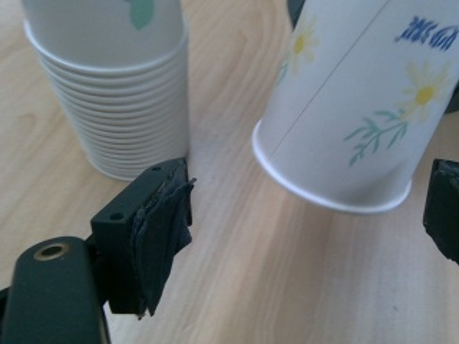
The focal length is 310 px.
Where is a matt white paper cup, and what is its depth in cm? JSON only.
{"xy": [380, 53], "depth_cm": 9.4}
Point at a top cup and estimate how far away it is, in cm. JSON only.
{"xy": [106, 36], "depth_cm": 12.8}
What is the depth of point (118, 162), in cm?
19.7
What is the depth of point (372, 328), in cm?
19.3
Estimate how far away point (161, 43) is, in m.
0.14
